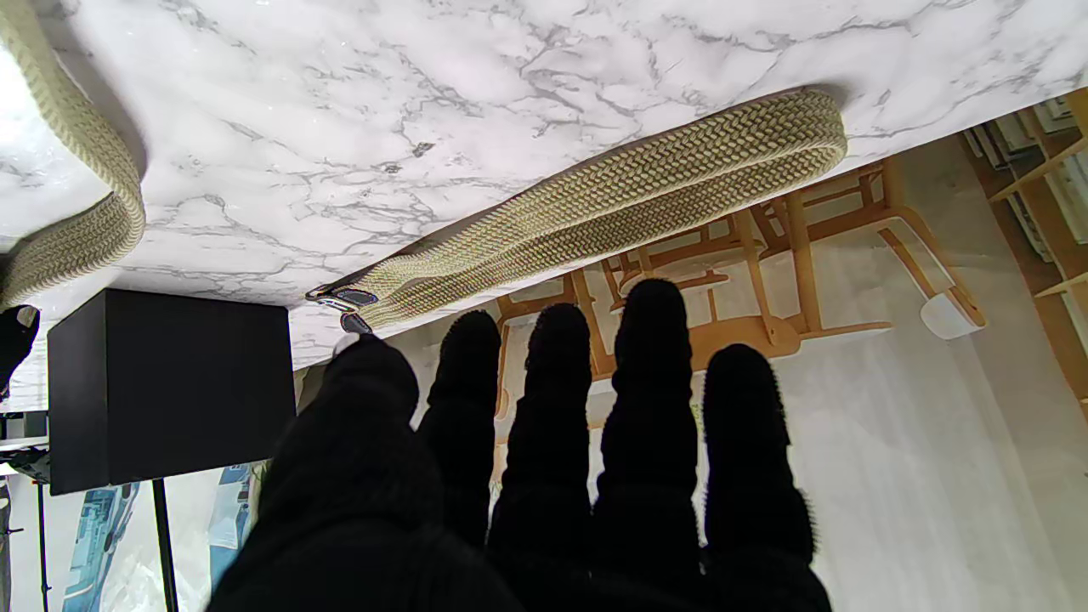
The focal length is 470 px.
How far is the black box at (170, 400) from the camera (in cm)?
37.5
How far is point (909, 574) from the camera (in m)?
0.46
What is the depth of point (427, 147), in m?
0.25
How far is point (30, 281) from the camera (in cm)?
27.0
